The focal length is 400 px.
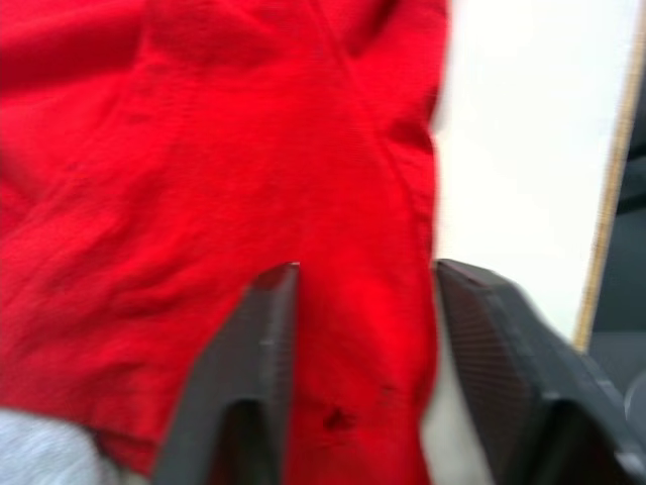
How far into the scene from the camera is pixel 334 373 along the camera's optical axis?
0.086 meters

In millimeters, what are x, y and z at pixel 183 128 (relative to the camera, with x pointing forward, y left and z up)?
(110, 39, 31)

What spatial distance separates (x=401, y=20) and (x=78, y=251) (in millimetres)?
113

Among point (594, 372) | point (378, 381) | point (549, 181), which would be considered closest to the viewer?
point (594, 372)

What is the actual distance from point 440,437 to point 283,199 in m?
0.069

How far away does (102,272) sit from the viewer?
93 mm

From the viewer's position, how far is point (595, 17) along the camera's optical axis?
0.123 m

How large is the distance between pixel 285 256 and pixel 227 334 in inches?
1.36

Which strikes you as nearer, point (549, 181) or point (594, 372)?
point (594, 372)

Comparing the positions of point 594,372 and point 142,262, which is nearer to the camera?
point 594,372

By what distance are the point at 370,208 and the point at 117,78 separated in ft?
0.304

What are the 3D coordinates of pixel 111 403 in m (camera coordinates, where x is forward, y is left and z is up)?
(0.086, 0.046, -0.035)

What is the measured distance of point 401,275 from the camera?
9.2cm

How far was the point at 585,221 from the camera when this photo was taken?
0.103 meters

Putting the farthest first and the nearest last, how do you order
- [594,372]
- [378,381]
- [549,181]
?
[549,181] > [378,381] > [594,372]

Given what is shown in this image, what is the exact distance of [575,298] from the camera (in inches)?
3.84

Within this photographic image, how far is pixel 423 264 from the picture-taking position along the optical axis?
0.309 ft

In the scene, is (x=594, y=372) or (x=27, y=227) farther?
(x=27, y=227)

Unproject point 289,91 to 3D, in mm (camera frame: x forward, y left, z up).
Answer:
(117, 10, 44)

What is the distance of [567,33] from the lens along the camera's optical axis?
4.84 inches

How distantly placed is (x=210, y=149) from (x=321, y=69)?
1.58 inches

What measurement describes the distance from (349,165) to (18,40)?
11.9cm

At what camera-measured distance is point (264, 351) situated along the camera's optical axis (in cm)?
6.4
